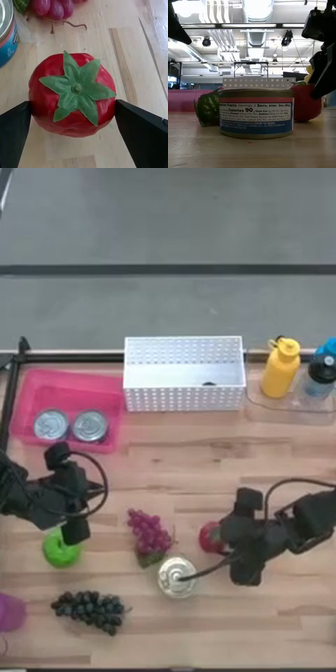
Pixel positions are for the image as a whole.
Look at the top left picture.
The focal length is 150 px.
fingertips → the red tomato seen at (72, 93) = 2.0 cm.
